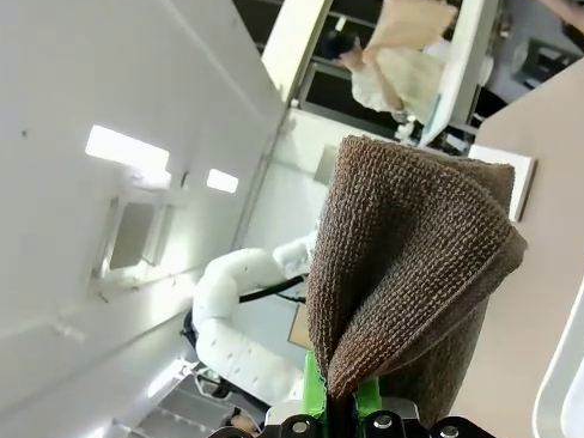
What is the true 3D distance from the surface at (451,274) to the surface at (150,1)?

Approx. 2.78 m

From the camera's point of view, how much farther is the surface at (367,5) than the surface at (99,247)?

Approx. 2.40 m

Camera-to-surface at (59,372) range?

Approx. 2.57 m

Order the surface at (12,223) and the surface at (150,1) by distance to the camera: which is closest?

The surface at (12,223)

